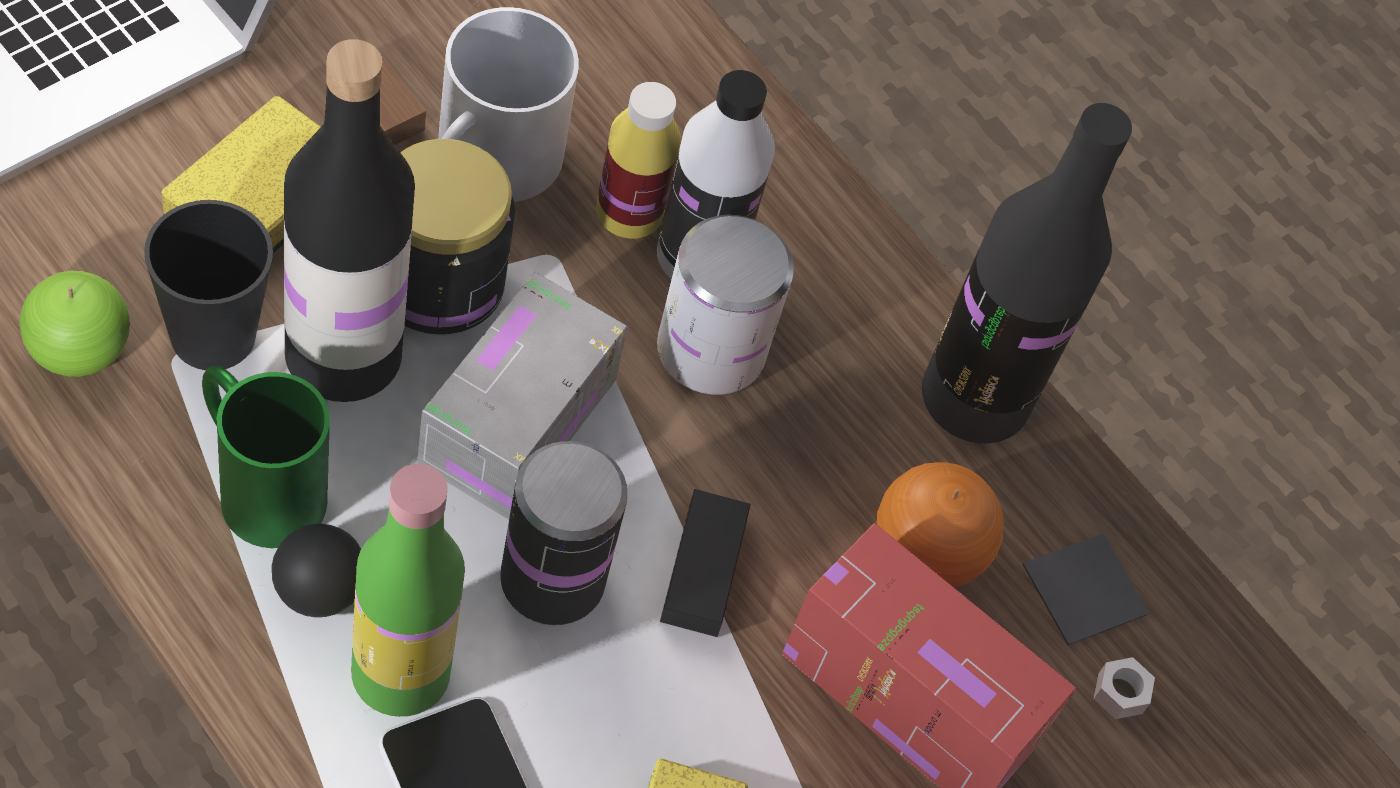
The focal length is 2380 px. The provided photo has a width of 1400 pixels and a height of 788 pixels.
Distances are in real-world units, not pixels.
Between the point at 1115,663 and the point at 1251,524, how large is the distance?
1260 millimetres

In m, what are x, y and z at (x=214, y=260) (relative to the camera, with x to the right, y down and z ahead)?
(-0.310, -0.085, 1.519)

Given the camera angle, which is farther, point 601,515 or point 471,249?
point 471,249

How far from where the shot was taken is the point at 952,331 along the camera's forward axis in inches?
60.10

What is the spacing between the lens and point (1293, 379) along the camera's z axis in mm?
2815

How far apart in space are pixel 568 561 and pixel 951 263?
1.506 metres

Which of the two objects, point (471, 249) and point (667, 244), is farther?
point (667, 244)

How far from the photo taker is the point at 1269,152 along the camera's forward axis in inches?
117.75

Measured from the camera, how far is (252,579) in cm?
145.7

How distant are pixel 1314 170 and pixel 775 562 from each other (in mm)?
1684

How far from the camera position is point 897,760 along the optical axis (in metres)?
1.459

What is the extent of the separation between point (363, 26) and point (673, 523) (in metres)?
0.444

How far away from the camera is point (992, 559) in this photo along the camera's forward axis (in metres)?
1.493

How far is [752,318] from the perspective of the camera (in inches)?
58.80

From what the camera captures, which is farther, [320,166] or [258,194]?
[258,194]

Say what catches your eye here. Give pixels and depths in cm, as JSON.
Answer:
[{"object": "tile", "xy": [1085, 589], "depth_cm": 153.8}, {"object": "can", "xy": [562, 532], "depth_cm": 136.8}]

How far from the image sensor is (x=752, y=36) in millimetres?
2964

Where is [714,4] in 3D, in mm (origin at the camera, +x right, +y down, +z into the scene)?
(18, -489, 2981)
